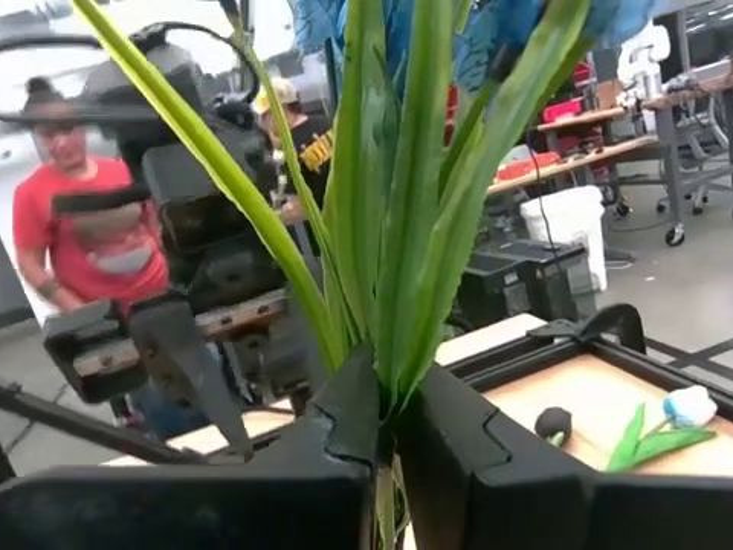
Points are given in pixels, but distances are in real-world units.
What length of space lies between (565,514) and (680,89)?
155.80 inches

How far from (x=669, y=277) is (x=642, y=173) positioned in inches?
49.63

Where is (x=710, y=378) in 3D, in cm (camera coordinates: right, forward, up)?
(132.3, 193.9, -39.7)

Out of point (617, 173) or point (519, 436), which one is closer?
point (519, 436)

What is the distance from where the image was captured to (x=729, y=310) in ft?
7.787

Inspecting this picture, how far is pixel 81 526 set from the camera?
3.4 centimetres

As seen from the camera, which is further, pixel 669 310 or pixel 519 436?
pixel 669 310

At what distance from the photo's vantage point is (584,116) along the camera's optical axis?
3800 mm

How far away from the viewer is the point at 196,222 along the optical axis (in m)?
0.237

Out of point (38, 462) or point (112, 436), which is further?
point (38, 462)

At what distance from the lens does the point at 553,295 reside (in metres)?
2.194

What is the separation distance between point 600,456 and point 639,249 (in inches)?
134.89

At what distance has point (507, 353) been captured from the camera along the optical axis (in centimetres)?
69.3

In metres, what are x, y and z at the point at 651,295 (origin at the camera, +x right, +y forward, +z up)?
(1.553, 2.751, -0.112)

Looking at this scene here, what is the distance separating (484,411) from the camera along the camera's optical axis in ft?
0.242

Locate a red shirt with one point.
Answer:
[98,229]

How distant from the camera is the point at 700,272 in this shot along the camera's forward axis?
9.343 feet

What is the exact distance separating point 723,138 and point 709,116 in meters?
0.185
